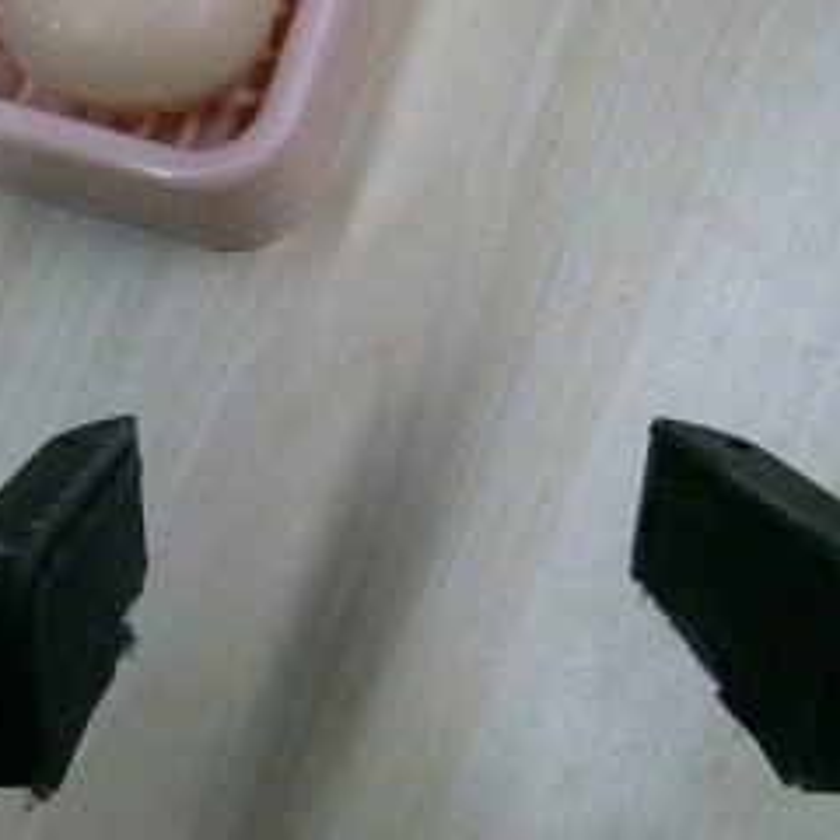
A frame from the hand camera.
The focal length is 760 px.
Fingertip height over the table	49 millimeters
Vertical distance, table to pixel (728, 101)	0 millimeters
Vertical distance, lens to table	163 millimeters
